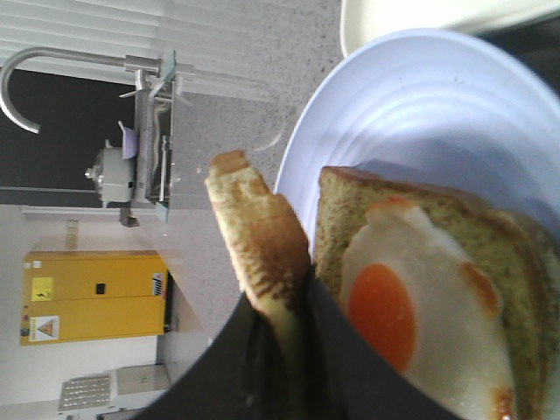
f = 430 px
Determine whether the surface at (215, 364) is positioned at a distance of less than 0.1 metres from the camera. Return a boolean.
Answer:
true
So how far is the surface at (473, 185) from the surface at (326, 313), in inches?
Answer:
4.0 inches
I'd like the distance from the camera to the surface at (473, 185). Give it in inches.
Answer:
6.6 inches
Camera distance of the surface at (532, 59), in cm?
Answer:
14.8 centimetres
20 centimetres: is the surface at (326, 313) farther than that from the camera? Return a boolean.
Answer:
false
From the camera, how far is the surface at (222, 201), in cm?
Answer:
11.6 centimetres
